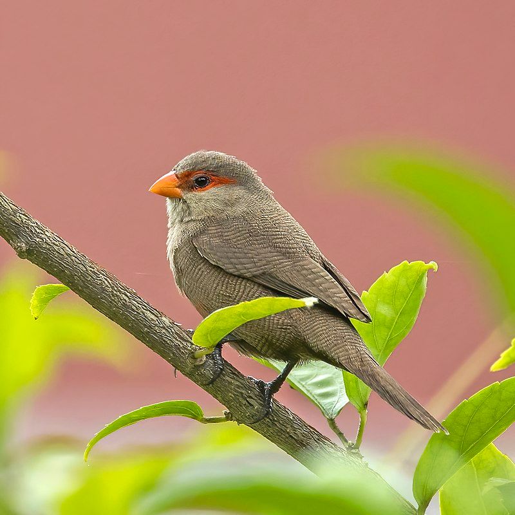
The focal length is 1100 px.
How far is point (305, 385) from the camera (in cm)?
22.4
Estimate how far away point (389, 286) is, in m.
0.207
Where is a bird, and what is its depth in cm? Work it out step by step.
Pixel: (260, 266)
Edges: (170, 173), (435, 430)
Span in pixels = √((435 − 170)² + (430 − 173)²) = 369 px
Real span ≈ 9.7 cm
Depth = focal length × real span / span in pixels = 1100 × 9.7 / 369 = 28.9 cm
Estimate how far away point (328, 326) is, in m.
0.267
